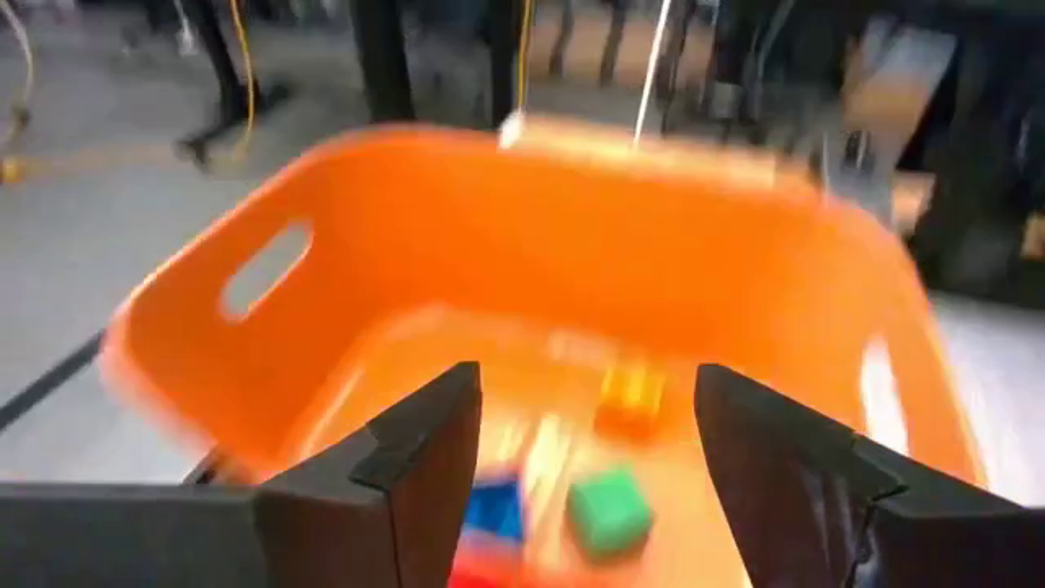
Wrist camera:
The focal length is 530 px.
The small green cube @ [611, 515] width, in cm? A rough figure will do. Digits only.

3

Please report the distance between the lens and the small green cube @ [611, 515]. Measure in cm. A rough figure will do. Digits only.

22

